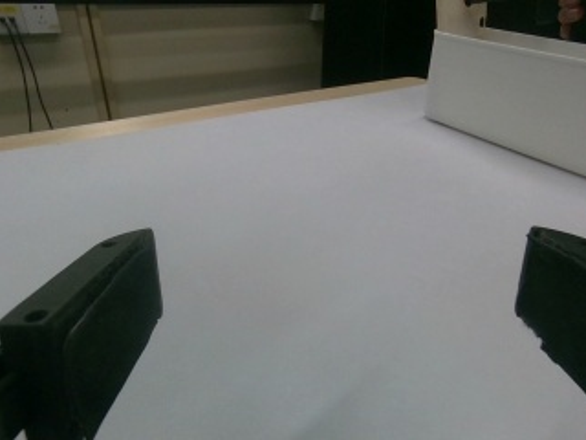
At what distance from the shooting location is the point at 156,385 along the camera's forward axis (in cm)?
16.5

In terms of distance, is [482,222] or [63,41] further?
[63,41]

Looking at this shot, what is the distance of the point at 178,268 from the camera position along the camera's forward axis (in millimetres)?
226

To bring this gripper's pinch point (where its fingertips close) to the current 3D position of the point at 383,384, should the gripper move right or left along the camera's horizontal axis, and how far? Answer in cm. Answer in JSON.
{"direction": "right", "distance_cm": 2.8}

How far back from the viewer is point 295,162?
345 millimetres

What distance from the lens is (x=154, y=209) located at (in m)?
0.273

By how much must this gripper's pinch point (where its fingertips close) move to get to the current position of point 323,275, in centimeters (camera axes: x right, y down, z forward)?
(0.6, 2.4, 11.4)

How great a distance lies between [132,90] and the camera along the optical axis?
141.4 cm

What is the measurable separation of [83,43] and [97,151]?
1144 mm

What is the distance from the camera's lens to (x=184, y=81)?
1506 mm

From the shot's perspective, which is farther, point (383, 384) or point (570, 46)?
point (570, 46)

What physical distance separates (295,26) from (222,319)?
170.9 centimetres

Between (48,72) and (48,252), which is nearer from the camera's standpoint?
(48,252)

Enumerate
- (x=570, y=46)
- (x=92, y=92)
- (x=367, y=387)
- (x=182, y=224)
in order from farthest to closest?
(x=92, y=92), (x=570, y=46), (x=182, y=224), (x=367, y=387)

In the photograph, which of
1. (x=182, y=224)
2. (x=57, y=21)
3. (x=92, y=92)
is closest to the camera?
(x=182, y=224)

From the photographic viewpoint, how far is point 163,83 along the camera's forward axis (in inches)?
57.70

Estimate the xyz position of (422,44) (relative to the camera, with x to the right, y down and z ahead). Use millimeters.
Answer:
(435, -588, 1327)

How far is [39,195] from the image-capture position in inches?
10.99

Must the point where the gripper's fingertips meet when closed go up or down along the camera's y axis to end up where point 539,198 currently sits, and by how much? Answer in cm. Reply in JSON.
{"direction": "up", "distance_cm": 2.5}

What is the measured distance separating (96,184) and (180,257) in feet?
0.371

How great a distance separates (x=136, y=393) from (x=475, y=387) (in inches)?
5.67

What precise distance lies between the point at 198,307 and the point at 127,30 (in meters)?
1.383

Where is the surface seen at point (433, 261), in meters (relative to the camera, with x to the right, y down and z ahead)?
(0.086, 0.025, 0.243)

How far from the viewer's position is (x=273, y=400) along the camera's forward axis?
0.533 feet

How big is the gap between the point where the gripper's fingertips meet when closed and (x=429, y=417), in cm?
9.7

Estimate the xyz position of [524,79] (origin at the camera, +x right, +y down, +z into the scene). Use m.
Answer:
(0.210, -0.127, 0.356)

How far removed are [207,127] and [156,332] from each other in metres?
0.250
